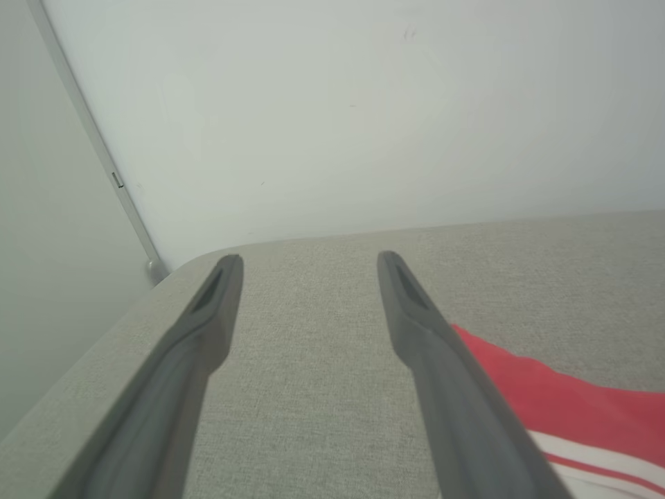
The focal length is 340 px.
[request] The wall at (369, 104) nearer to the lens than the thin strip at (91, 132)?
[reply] yes
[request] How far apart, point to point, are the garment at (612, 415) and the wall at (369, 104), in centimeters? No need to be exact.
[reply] 54
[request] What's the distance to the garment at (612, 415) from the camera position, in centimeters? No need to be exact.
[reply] 19
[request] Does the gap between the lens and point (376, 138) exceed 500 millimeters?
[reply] yes
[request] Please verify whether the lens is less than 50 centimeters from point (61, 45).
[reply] no
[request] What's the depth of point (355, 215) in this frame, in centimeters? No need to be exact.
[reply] 70
